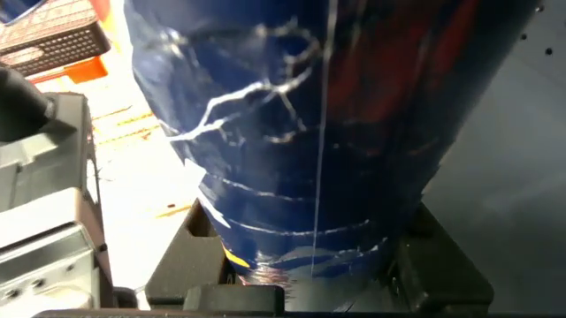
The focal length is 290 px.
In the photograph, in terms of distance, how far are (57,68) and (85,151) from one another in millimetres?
320

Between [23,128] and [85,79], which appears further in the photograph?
[85,79]

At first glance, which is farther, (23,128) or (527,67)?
(23,128)

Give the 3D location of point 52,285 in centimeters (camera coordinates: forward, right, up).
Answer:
(31.5, -25.2, -13.7)

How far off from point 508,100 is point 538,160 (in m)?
0.060

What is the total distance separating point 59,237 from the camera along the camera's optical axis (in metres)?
0.327

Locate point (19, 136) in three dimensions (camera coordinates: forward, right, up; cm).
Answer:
(39.3, -36.0, 3.3)

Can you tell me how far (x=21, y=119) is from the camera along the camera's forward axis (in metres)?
0.384

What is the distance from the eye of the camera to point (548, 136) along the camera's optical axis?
218 mm

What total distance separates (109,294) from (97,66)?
19.22 inches

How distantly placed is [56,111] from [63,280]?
250 mm

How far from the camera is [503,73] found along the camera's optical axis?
0.844 feet

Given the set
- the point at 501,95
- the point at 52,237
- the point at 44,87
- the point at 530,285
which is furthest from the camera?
the point at 44,87

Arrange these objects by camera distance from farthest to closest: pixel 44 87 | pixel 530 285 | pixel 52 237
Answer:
pixel 44 87
pixel 52 237
pixel 530 285

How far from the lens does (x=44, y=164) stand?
384mm

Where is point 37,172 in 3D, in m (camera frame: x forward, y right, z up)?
(0.377, -0.323, -0.016)

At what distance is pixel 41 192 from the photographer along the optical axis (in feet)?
1.178

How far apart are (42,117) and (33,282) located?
224 millimetres

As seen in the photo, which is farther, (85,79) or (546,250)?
(85,79)

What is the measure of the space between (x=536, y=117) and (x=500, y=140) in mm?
37

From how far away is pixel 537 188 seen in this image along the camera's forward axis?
19.8 cm

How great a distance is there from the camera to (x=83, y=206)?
0.350 m

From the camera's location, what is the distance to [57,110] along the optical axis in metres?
0.425
